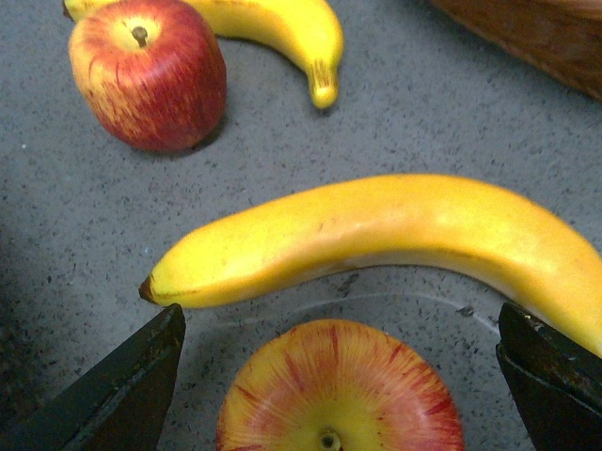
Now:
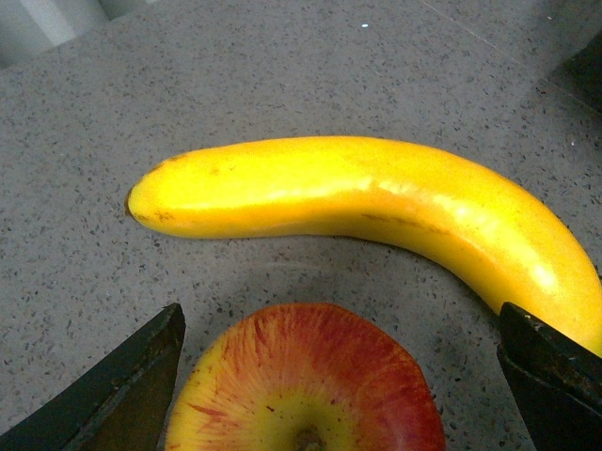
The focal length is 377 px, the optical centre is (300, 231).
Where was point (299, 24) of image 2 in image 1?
out of view
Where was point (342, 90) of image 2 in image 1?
out of view
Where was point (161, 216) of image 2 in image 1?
[87, 5]
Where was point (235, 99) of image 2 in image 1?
out of view
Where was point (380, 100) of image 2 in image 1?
out of view
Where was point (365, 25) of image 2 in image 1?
out of view
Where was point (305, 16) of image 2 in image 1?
out of view
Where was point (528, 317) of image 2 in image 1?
on the gripper
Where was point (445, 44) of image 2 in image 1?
out of view
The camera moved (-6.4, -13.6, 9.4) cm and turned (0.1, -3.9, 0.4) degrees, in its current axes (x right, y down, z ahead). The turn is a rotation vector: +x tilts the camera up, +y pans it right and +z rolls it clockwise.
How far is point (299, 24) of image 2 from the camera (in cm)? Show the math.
In image 1: out of view, so can't triangulate
Depth ≈ 24.4 cm
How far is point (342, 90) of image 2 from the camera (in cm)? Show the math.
In image 1: out of view, so can't triangulate
Depth ≈ 21.1 cm
